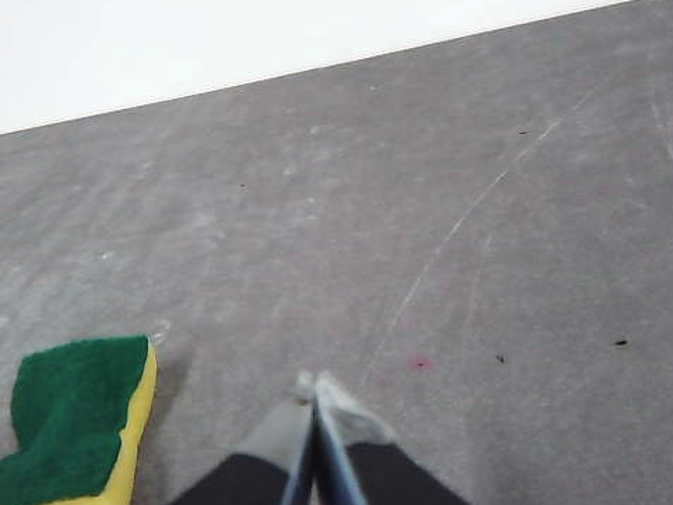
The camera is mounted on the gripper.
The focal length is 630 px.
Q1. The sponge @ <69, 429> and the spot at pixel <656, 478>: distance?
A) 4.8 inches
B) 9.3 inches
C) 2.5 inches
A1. B)

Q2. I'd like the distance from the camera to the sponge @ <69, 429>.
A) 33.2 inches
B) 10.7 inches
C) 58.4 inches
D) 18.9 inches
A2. B)

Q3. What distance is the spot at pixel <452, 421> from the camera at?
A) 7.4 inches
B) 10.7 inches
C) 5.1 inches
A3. B)

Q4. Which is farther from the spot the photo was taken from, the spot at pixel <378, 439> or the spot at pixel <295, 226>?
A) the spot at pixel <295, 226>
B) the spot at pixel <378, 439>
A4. A)

